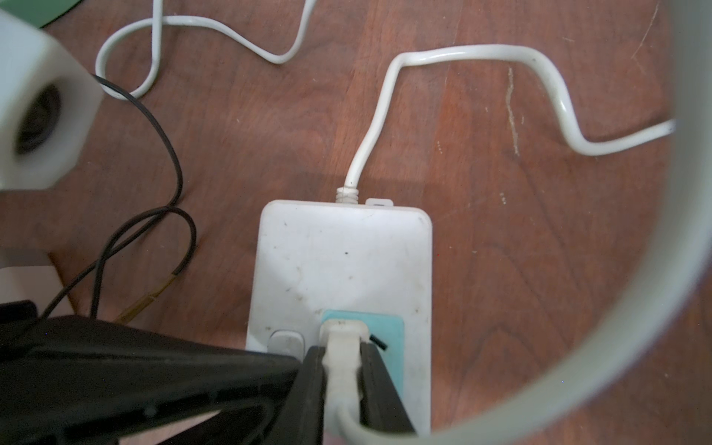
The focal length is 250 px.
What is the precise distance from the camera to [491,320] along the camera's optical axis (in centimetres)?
12.8

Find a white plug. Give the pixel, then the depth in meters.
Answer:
[343,339], 0.087 meters

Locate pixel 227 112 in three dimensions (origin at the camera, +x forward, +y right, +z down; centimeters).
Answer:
(15.7, -7.6, -6.4)

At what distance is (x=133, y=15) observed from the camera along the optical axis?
17.4cm

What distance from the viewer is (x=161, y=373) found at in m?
0.066

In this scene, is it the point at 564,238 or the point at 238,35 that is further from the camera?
the point at 238,35

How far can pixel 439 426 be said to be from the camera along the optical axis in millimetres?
122

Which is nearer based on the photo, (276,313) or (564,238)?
(276,313)

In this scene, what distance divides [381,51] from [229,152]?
11.1 cm

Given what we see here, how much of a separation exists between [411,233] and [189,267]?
126 mm

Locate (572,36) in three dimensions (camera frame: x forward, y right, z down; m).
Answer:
(0.149, 0.134, -0.103)

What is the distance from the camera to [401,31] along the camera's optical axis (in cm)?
15.7

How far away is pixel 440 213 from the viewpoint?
5.45 inches

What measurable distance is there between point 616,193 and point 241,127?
0.215 metres

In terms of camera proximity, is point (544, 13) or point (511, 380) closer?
point (511, 380)

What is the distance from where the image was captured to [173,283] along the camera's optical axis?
5.60 inches

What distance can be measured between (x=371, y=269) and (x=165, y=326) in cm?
12.3

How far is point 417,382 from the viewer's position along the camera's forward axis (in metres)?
0.095
